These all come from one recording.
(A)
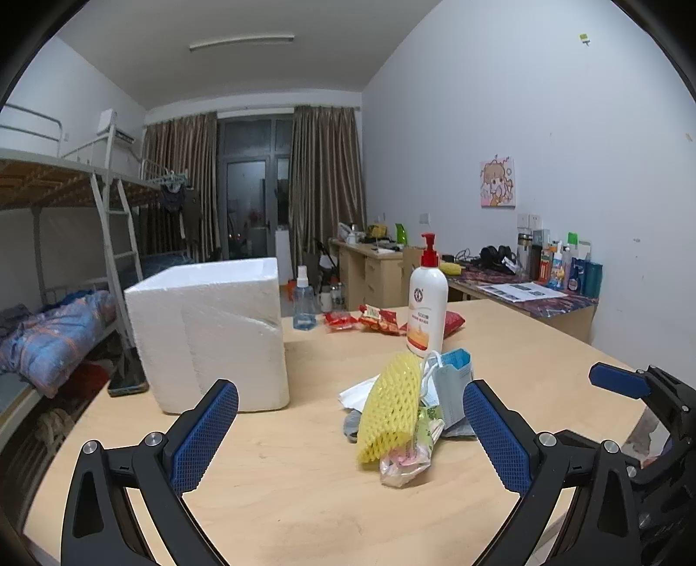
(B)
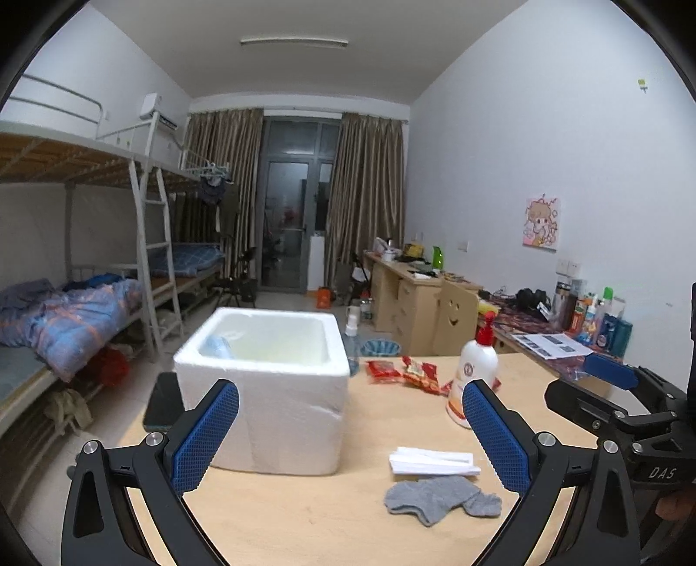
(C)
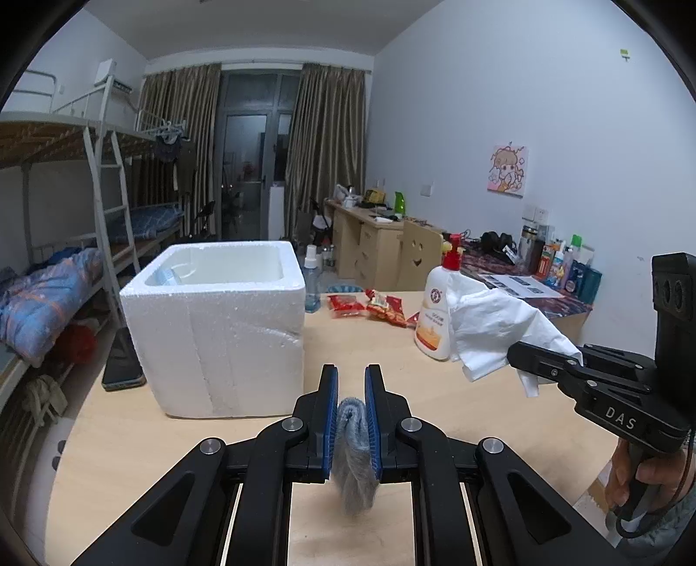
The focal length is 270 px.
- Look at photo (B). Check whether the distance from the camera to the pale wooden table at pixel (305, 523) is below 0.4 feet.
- no
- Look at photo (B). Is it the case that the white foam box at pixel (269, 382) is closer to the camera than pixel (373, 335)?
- yes
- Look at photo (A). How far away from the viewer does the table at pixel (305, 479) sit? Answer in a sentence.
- The depth is 0.7 feet.
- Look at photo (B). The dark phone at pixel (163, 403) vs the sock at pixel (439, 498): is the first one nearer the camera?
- no
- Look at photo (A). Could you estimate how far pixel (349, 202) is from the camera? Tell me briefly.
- Approximately 11.8 feet.
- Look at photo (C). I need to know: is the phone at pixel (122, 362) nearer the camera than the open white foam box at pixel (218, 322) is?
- no
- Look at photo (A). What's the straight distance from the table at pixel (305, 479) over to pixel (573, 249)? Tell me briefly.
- 4.2 feet or so.
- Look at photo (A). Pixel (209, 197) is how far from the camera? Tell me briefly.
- 10.1 feet or so.
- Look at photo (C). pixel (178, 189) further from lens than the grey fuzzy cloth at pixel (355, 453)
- yes
